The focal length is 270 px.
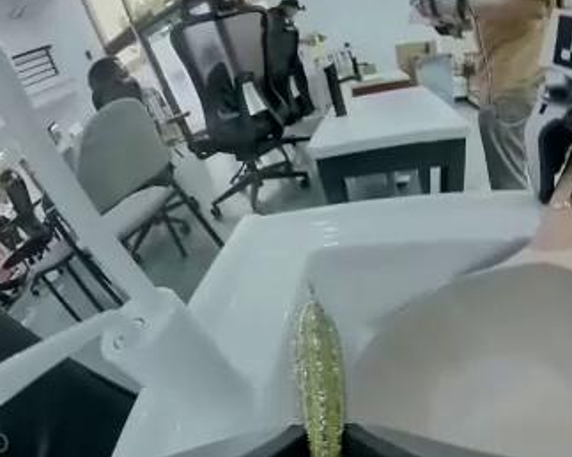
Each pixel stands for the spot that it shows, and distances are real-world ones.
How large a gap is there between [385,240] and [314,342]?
22.5 cm

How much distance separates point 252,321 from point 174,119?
4.492ft

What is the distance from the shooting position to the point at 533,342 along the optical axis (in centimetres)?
18.9

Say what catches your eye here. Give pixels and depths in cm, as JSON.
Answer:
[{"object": "thin yellow-green scrubber", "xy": [319, 434], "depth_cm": 7.8}]

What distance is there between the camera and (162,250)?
1.693m

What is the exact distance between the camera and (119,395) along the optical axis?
0.338 meters

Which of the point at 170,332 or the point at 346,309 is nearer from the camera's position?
the point at 170,332

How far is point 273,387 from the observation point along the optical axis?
0.188 meters

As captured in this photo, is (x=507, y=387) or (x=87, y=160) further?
(x=87, y=160)

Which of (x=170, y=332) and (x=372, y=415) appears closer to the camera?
(x=170, y=332)

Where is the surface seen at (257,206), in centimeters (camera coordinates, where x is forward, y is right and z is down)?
(173.5, -17.8, -14.1)

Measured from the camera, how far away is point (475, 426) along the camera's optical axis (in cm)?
18.0

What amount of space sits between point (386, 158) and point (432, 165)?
4.73 inches

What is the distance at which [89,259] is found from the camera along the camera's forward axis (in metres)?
0.957

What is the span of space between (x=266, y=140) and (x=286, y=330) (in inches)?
52.89

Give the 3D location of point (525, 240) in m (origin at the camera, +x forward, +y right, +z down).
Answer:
(0.229, 0.257, -0.002)

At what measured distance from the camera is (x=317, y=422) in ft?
0.266

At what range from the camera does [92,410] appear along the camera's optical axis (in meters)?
0.272
